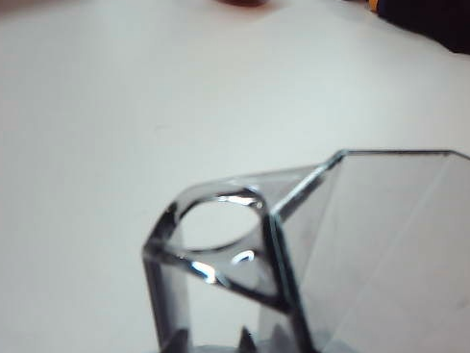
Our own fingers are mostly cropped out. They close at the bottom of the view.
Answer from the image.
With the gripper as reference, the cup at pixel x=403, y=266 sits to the right.
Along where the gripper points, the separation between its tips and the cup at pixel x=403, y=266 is 10.7 centimetres.
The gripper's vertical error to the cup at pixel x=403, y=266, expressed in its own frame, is 7.2 centimetres down.
